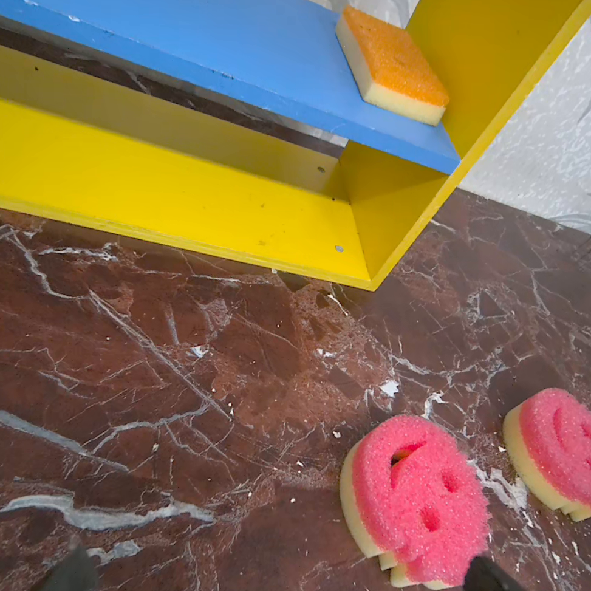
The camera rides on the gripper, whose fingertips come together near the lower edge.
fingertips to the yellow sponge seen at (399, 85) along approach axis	0.29 m
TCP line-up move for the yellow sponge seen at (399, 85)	right by 0.10 m; up by 0.12 m
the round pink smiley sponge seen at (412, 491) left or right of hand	right
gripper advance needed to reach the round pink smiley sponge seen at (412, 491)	0.14 m
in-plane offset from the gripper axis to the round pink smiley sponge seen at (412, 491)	right by 0.09 m; down by 0.11 m
